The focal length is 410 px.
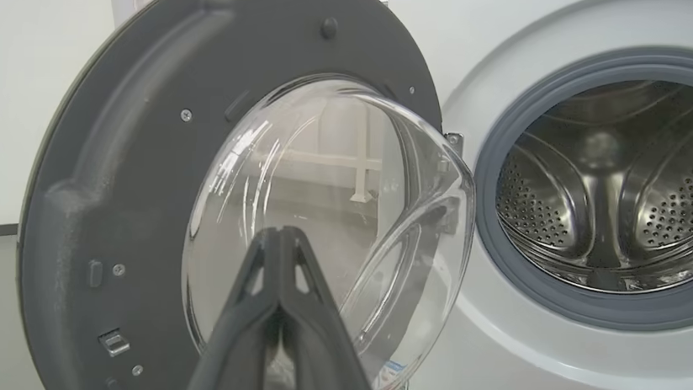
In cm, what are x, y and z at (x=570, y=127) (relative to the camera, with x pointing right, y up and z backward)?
(42.9, 12.8, -83.5)

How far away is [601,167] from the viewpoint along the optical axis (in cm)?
83.2

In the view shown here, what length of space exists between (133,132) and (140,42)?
0.196 ft

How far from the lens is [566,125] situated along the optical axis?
32.80 inches

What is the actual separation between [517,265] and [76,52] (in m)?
1.700

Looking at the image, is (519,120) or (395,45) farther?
(519,120)

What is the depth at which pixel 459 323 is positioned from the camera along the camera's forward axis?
24.38 inches

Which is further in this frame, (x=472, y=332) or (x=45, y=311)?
(x=472, y=332)

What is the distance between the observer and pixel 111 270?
0.764ft

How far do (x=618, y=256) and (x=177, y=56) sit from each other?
921 mm

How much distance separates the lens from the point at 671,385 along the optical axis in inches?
21.00

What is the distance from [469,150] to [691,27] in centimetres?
25.1

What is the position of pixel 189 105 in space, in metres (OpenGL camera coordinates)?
(-0.100, 0.057, -0.253)

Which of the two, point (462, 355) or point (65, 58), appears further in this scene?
point (65, 58)

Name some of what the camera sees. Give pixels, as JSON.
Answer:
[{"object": "glass bowl", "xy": [335, 210]}]

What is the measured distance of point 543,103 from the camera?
514 mm

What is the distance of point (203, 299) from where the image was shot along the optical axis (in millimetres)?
281

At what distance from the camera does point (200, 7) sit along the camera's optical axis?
10.30 inches
